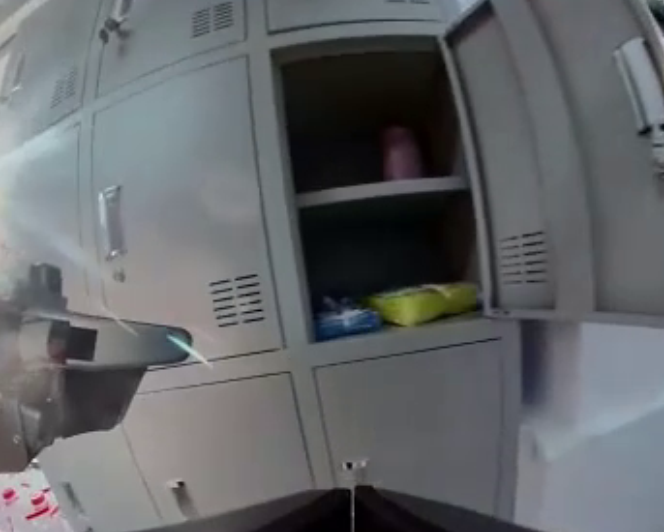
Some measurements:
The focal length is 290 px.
**Question:** What's the distance to the spot at (330, 405) from the camera position?
**Answer:** 13.8 inches

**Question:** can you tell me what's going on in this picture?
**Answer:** a robot's wrist camera is looking at a bank of grey metal lockers, one of them open with a pink object on its shelf and blue and yellow-green packets below.

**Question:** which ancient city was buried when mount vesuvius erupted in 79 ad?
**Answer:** pompeii

**Question:** Which is the closer of the two, the spot at (618, 428) or the spot at (593, 314)?
**Answer:** The spot at (593, 314)

**Question:** Which of the open locker door at (585, 138) or the spot at (244, 219) is the shorter distance from the camera?
**Answer:** The open locker door at (585, 138)

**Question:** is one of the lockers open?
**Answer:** yes, one locker's door is swung open to the right.

**Question:** From this vantage point, how far off is the spot at (237, 225)?
**Answer:** 14.7 inches

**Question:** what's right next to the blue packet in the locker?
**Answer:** a yellow-green packet

